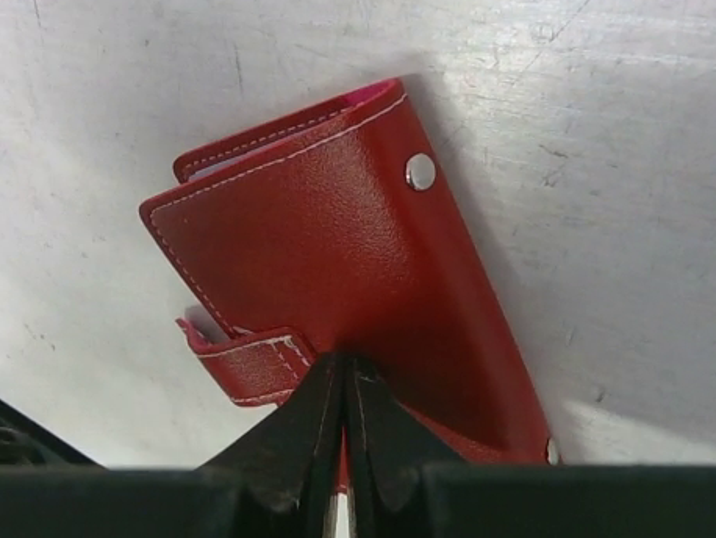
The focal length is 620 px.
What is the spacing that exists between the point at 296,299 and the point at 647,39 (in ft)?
0.283

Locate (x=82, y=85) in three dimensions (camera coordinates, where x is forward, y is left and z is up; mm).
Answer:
(169, 76, 50)

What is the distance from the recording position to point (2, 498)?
0.032 metres

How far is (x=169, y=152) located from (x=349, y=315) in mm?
70

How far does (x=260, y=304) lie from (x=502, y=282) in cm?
5.7

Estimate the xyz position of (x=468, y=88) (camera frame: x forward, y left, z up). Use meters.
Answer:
(0.109, -0.019, 0.032)

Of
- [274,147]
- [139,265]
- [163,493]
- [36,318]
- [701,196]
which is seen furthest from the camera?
[36,318]

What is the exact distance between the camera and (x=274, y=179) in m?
0.124

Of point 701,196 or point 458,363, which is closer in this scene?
point 701,196

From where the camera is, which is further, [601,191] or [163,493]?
[601,191]

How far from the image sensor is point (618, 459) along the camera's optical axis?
0.457 feet

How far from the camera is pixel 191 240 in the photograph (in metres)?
0.147

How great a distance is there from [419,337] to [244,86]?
0.067 meters

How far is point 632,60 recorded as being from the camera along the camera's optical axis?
3.64 inches

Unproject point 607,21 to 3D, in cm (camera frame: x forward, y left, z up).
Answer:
(9.1, -3.7, 3.7)

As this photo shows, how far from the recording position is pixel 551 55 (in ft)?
0.323

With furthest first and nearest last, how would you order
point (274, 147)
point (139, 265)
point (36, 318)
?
point (36, 318) > point (139, 265) > point (274, 147)

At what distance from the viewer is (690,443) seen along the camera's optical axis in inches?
4.95

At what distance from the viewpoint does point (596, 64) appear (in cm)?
9.5

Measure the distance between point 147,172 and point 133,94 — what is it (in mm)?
24

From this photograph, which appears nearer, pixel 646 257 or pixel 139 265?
pixel 646 257

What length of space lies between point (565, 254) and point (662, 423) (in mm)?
44

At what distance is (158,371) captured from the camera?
250 mm
